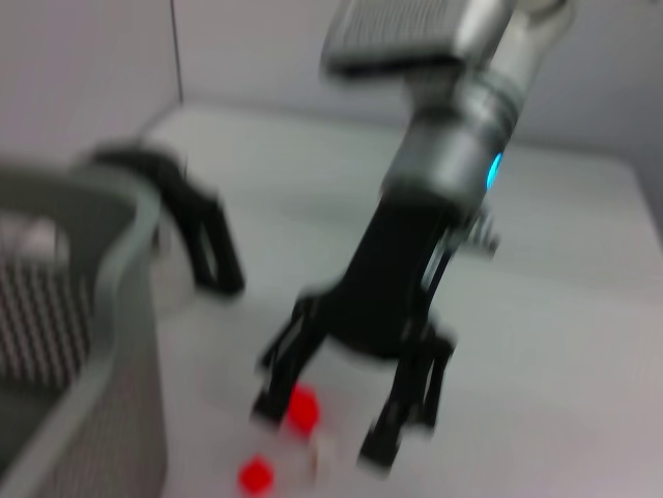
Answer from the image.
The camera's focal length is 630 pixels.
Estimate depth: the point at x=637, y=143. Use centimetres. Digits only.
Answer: 80.6
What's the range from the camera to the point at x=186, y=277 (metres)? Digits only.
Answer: 0.506
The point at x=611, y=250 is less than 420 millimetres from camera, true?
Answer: No.
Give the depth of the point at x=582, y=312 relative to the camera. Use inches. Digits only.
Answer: 20.8
